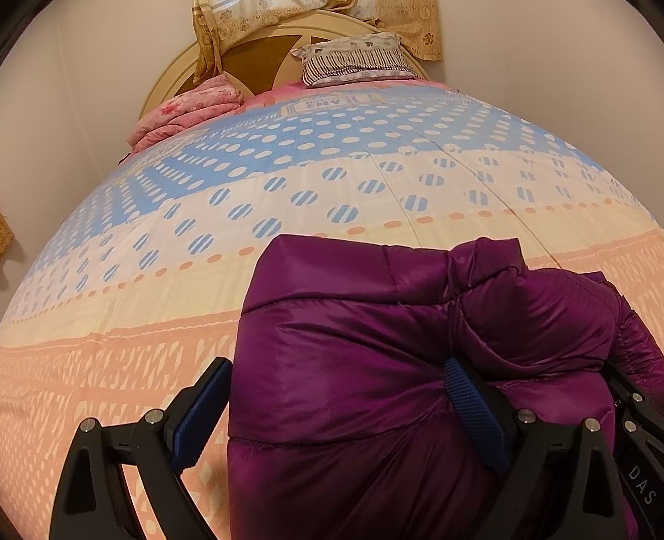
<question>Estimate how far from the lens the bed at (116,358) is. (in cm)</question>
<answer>16.3</answer>
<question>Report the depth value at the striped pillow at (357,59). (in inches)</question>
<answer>40.5</answer>
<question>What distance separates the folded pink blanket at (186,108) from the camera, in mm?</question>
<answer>920</answer>
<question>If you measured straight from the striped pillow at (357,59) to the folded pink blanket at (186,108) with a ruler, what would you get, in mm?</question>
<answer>832</answer>
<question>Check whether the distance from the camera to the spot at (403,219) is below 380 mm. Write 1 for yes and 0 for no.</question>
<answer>1</answer>
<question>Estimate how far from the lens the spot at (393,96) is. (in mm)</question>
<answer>653</answer>
